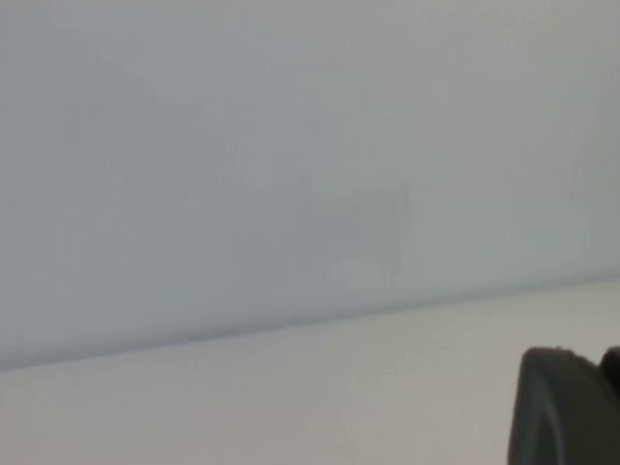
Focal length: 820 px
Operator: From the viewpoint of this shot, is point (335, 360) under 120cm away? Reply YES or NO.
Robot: YES
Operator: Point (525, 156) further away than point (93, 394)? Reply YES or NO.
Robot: YES
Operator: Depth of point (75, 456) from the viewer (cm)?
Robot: 53.1
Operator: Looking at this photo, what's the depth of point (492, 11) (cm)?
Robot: 72.6
